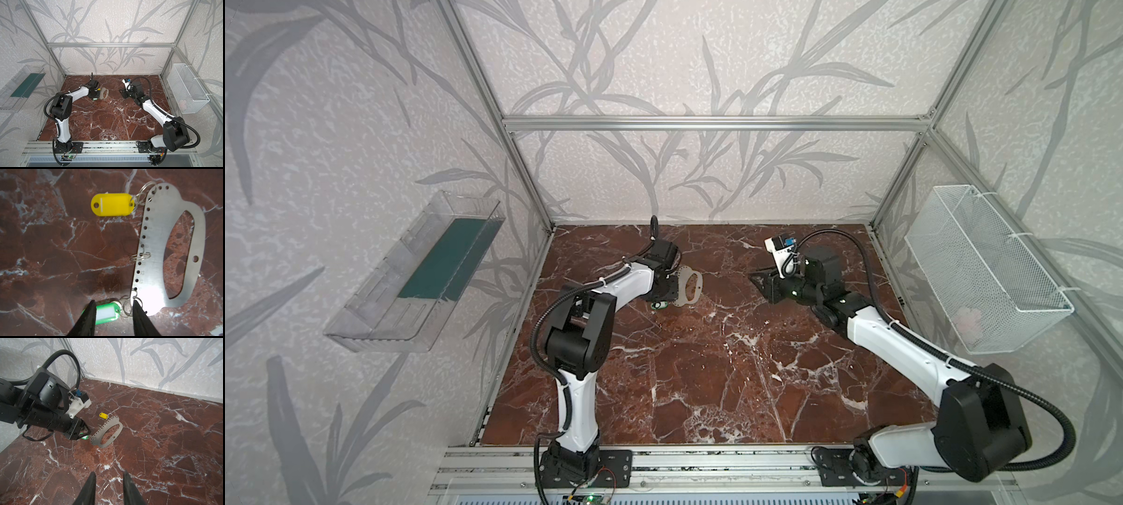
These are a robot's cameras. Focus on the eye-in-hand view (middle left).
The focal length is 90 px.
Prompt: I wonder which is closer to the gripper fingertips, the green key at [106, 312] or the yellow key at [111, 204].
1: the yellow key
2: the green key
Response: 2

